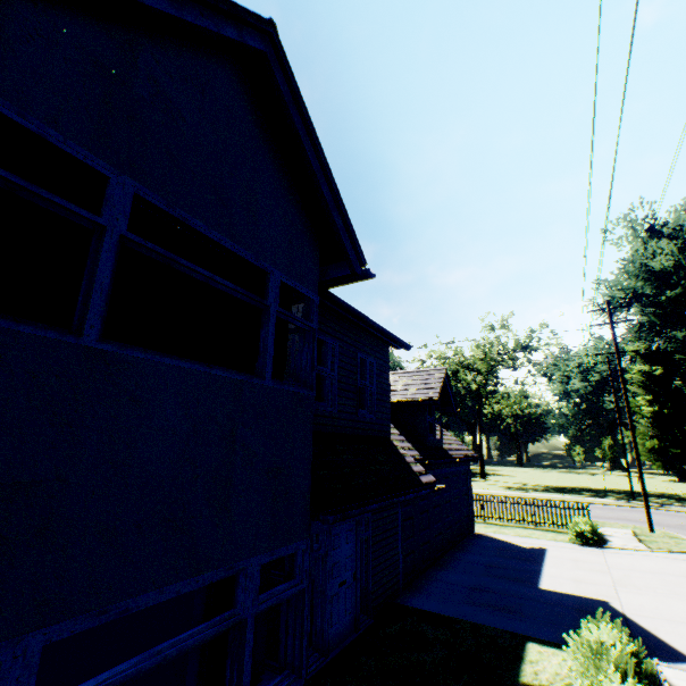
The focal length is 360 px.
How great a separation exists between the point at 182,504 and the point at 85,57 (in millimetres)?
4008

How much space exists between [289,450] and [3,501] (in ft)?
9.44

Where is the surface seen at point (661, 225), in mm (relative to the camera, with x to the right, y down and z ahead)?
(35959, -13270, 41759)

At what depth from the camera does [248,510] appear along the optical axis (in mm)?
3999

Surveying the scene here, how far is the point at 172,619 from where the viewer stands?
796 centimetres

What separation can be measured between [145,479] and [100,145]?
9.47 ft

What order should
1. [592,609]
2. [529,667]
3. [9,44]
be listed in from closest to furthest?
[9,44]
[529,667]
[592,609]

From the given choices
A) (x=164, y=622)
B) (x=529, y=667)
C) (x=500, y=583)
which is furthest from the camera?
(x=500, y=583)

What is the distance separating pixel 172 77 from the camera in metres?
3.84

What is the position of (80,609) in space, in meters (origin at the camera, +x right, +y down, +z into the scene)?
(-1.87, 1.89, 2.55)

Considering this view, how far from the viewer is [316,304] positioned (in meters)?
5.73

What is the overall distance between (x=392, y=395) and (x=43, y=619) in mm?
12848

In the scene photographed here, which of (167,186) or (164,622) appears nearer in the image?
(167,186)

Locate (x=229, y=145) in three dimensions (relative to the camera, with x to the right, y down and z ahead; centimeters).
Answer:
(-140, -244, 448)

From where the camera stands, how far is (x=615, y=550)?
1459cm

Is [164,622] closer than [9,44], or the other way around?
[9,44]

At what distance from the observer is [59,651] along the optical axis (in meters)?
6.63

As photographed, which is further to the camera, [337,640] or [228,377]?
[337,640]

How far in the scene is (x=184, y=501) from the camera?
11.0 feet

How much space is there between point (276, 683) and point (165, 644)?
412cm

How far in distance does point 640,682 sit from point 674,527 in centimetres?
1948

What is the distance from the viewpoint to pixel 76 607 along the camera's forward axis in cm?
253

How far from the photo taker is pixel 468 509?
56.2ft
